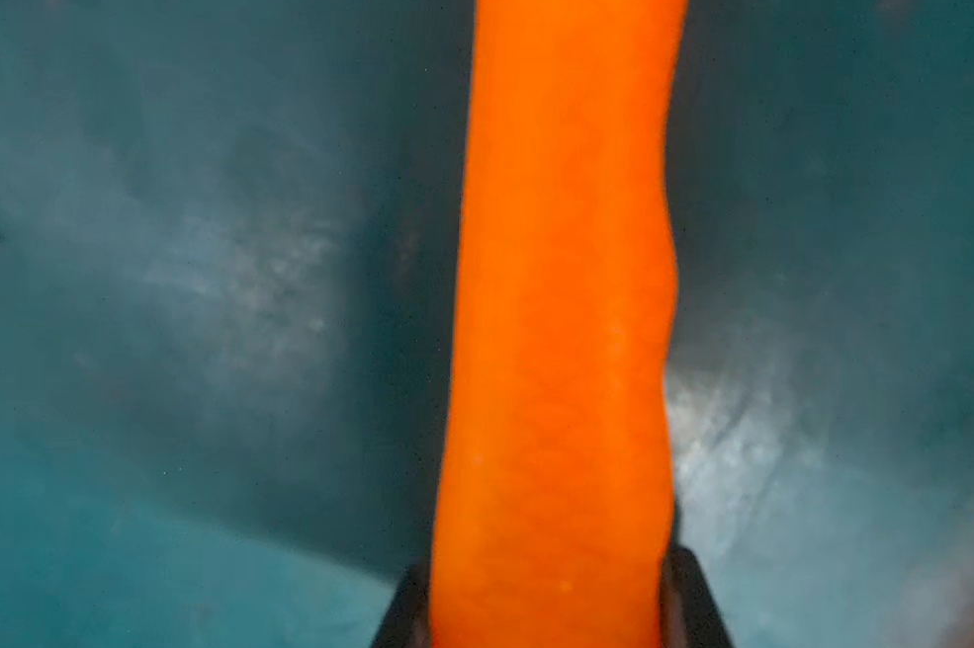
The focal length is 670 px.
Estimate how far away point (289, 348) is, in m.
0.083
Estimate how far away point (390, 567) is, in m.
0.096
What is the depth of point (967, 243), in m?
0.078
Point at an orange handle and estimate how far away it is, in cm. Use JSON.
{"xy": [556, 471], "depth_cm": 7.1}
